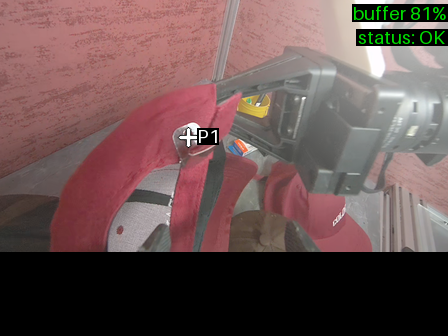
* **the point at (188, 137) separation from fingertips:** 0.050 m.
